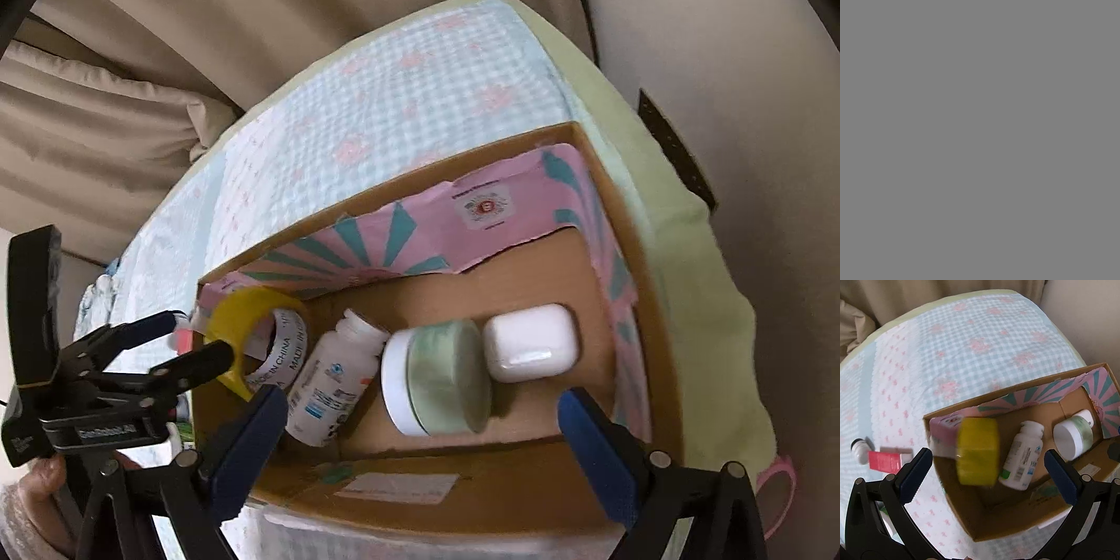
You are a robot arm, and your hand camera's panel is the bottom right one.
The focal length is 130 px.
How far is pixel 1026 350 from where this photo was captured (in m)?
0.292

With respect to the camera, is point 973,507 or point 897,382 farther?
point 897,382

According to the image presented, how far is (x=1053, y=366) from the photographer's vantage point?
10.79 inches

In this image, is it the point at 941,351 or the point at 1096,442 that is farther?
the point at 941,351

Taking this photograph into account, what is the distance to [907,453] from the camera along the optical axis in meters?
0.258

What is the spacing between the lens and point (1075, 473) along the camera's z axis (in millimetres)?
68

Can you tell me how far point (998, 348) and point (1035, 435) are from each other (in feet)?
0.772

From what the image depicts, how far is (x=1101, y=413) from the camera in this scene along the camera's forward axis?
21.4 centimetres

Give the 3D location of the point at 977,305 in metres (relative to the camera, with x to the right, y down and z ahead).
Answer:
(-0.015, -0.414, 0.350)

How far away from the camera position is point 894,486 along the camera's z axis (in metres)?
0.063

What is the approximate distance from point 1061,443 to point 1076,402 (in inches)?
4.50

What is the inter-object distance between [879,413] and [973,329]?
364 millimetres

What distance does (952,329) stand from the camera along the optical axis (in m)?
0.334

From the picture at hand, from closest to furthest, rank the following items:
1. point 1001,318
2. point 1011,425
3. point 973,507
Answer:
point 973,507 < point 1011,425 < point 1001,318

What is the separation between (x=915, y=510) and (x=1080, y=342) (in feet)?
2.652

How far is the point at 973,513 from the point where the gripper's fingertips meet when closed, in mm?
108

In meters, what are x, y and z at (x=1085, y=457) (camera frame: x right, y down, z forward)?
(0.208, 0.077, 0.194)

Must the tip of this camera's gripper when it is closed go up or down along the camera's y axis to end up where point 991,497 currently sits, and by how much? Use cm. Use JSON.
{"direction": "down", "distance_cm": 11.5}

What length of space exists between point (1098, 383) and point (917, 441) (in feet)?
1.374

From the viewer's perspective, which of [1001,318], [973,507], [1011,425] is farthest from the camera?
[1001,318]

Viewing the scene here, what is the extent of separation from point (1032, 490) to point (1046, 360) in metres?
0.300

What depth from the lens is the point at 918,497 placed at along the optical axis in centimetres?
23.3

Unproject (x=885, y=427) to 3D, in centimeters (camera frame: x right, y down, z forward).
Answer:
(-24.8, 2.2, 28.1)

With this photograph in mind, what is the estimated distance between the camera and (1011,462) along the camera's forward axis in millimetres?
188

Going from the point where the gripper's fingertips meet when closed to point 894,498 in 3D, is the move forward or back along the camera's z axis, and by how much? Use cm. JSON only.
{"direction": "back", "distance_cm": 8.1}

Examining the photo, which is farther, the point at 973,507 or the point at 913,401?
the point at 913,401

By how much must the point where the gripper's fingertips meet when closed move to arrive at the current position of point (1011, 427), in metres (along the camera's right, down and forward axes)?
(0.051, -0.016, 0.110)
